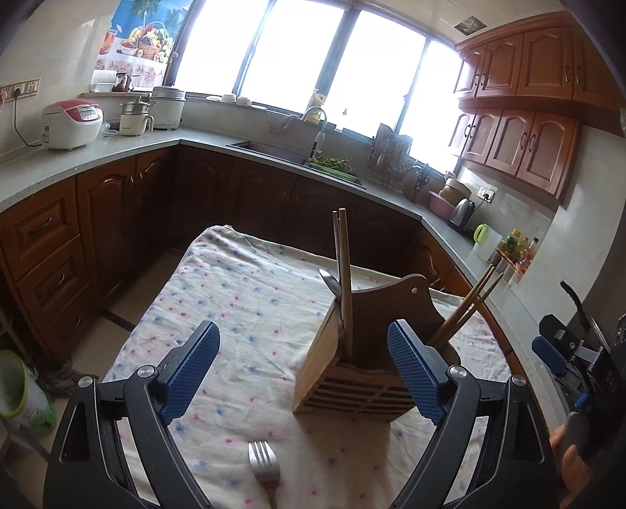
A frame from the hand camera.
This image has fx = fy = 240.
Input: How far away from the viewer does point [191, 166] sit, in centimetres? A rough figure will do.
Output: 117 cm, roughly.
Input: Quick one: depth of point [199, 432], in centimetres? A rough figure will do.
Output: Estimated at 18 cm.
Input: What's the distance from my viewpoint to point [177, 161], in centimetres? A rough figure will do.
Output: It's about 116 cm away.
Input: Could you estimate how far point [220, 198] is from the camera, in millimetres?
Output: It's about 1261 mm away.
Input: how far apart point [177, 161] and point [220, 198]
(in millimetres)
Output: The distance is about 343 mm.
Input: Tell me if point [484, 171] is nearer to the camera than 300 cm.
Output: Yes.
